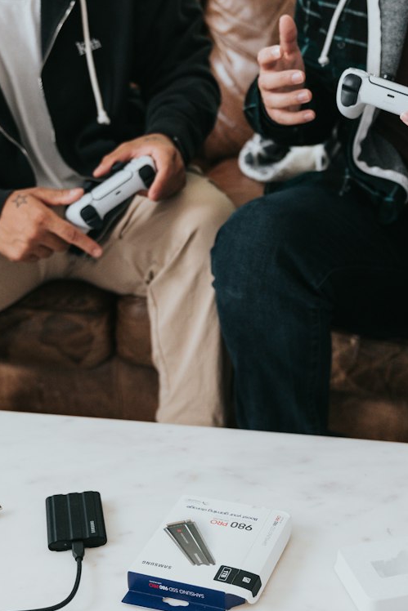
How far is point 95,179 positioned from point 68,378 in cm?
35

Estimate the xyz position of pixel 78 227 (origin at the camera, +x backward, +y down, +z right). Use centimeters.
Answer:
(-161, -12, -20)

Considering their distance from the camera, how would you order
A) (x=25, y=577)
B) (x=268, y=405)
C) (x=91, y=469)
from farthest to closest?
(x=268, y=405) > (x=91, y=469) > (x=25, y=577)

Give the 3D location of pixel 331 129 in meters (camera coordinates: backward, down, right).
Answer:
(-1.71, -0.30, 0.22)

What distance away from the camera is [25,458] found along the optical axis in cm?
116

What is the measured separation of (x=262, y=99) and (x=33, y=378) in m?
0.64

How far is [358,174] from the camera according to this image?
161 cm

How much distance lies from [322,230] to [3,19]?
689 mm

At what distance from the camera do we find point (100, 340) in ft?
5.75

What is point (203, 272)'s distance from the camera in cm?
167

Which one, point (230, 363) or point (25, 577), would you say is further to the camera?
point (230, 363)

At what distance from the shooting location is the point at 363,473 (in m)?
1.11

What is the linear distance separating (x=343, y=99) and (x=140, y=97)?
2.11 feet

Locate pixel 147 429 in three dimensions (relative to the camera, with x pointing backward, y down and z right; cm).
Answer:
(-122, 15, -7)

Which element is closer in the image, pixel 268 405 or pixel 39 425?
pixel 39 425

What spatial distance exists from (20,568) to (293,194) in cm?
84

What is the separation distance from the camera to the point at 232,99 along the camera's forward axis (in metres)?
2.16

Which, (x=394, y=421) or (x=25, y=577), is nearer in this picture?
(x=25, y=577)

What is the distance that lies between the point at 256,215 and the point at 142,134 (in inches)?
16.2

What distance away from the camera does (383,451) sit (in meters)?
1.16

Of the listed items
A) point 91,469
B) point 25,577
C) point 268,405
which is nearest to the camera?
point 25,577

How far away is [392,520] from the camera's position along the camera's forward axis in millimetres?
1028

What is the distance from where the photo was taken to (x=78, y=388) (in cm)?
182
